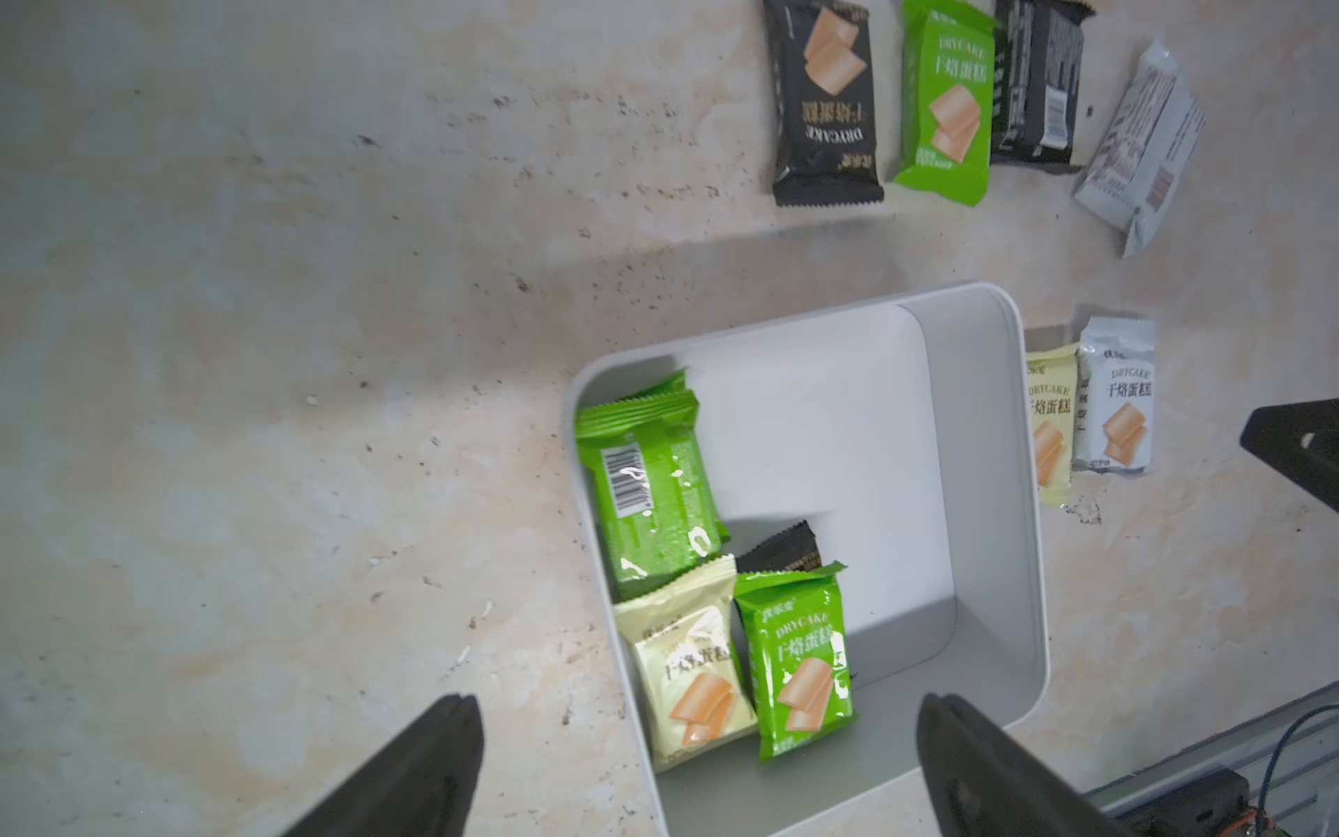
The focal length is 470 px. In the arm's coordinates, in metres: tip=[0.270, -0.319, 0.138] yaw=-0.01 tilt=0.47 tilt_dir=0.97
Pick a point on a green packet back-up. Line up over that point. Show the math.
Green packet back-up: pixel (653, 501)
Where the gripper would land: (613, 549)
Offset right in the picture ~ 0.016 m
Offset up in the picture ~ 0.016 m
Picture right, in the arm's axes = (cos(yaw), sin(yaw)) = (cos(-0.01), sin(-0.01)) = (1.000, -0.010)
Picture up, in the arm's axes = (-sin(yaw), cos(yaw)) = (0.010, 1.000)
Move = offset right * picture right + offset up * picture up = 0.016 * (1.000, -0.010) + 0.016 * (0.010, 1.000) = (0.016, 0.016) m
Target = tip + move = (0.270, -0.319) + (0.016, 0.016) = (0.286, -0.303) m
Length of the move = sqrt(0.016**2 + 0.016**2) = 0.023 m
Lined up before moving (within 0.02 m)? 0.023 >= 0.02, so no
